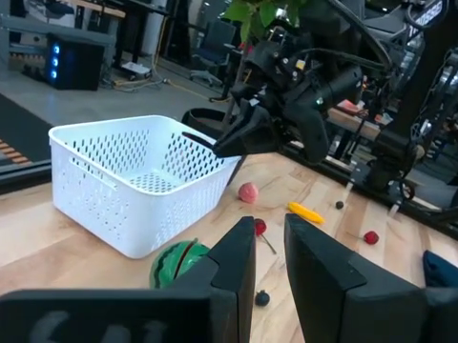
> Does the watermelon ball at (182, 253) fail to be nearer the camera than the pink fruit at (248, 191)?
No.
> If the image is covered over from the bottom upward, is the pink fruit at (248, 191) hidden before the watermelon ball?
No.
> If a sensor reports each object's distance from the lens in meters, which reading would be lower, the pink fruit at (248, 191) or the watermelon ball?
The watermelon ball.
